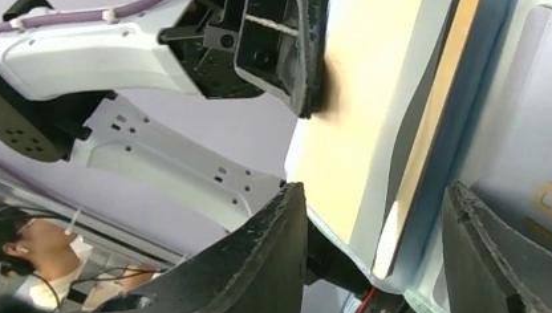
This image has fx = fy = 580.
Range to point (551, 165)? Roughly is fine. Looks like 120 millimetres.
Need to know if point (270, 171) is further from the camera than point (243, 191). yes
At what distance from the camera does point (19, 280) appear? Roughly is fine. 938 millimetres, roughly.
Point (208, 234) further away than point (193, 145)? yes
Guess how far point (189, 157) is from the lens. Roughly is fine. Somewhere near 573 millimetres.
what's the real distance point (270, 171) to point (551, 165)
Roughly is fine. Roughly 830 millimetres in a straight line.
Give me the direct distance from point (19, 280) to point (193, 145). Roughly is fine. Estimated: 500 millimetres.
